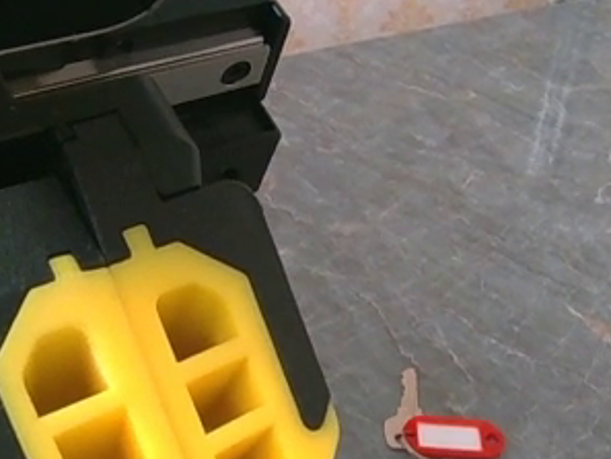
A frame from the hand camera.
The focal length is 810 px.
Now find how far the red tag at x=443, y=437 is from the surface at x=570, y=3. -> 21.8 inches
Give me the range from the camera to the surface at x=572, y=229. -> 20.2 inches
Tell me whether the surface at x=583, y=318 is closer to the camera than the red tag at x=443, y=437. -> no
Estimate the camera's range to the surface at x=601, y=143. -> 23.4 inches
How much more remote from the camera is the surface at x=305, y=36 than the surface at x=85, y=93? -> 26.6 inches
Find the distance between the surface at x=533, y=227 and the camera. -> 20.3 inches
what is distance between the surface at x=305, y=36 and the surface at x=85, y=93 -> 27.4 inches
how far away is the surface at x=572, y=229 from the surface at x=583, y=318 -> 3.2 inches
